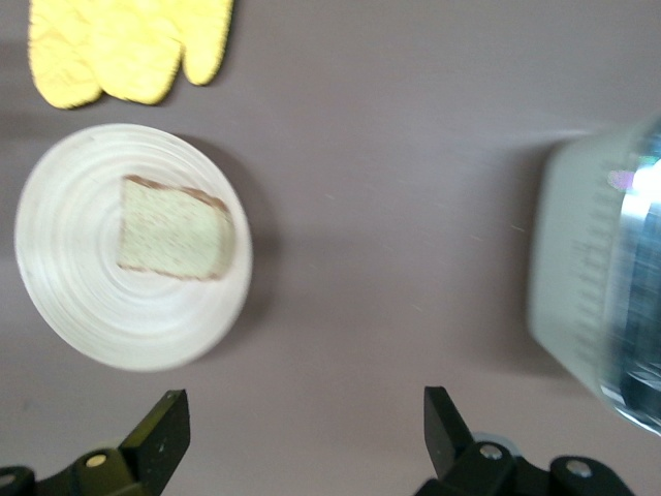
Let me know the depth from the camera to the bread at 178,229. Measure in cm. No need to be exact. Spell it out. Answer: forty-eight centimetres
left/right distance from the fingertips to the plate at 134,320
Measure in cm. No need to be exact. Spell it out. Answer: twenty-five centimetres left
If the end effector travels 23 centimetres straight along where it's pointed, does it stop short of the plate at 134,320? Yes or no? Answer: yes
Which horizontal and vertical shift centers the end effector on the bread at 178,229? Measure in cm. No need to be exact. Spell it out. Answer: seventeen centimetres left; five centimetres up
